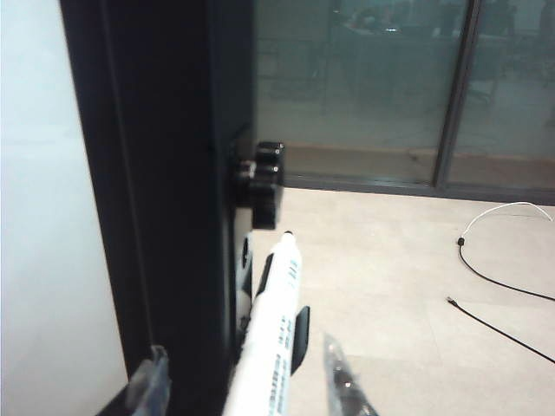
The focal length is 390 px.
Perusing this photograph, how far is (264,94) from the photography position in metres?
1.981

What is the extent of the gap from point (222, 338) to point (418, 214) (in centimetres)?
203.2

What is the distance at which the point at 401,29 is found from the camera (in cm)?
181.1

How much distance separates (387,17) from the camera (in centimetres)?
179.2

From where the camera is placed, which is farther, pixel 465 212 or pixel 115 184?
pixel 465 212

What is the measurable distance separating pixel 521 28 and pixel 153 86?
2.170 meters

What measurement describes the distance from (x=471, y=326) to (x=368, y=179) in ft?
3.322

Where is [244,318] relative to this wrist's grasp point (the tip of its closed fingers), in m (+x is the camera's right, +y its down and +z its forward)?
(-0.002, -0.005, 0.019)

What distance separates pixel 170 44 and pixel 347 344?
1245mm

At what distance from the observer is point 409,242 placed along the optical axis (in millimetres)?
1757

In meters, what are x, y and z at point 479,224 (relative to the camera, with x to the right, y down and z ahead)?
(0.968, 0.089, 1.942)

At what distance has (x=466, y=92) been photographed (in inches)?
74.76

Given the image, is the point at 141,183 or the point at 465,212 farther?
the point at 465,212

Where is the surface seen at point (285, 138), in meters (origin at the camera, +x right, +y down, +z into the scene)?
(0.017, -0.362, 2.079)

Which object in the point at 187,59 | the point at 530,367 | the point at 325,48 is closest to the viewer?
the point at 187,59

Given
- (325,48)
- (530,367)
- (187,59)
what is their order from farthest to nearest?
(325,48) > (530,367) > (187,59)

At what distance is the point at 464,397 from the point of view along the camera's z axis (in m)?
1.056

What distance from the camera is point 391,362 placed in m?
1.152

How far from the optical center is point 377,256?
1.638 metres

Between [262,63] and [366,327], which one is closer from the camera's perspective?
[366,327]

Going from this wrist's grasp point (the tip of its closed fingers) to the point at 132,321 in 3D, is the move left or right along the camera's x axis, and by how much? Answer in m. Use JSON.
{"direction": "left", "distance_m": 0.031}

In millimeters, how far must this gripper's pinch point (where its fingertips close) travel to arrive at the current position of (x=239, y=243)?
28

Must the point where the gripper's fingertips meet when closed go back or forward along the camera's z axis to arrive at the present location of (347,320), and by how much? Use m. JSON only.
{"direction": "forward", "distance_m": 1.207}

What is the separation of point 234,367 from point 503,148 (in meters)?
2.262

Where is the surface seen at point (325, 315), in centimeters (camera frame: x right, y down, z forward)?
(14.4, 36.4, 131.5)

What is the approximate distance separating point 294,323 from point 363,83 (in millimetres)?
1957

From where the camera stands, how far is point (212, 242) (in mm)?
86
